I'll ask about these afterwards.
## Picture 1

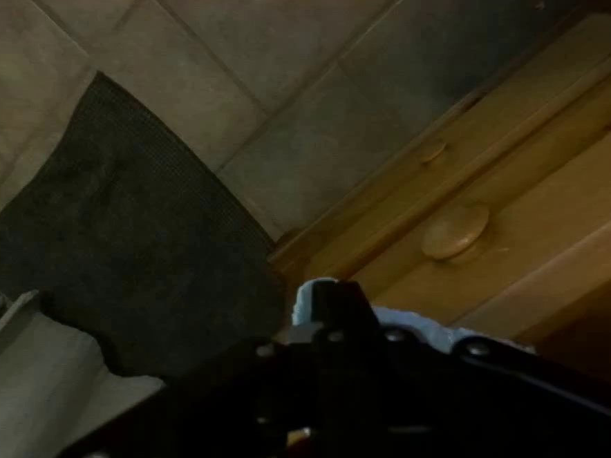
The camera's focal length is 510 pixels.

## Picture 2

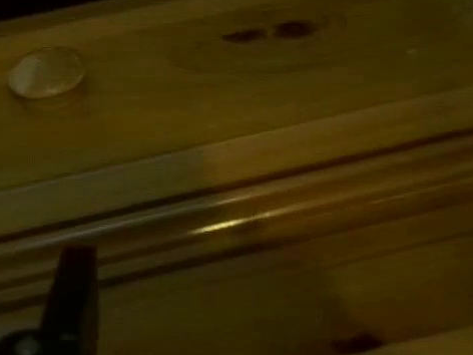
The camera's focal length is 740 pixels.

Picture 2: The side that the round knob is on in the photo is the left.
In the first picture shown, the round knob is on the right.
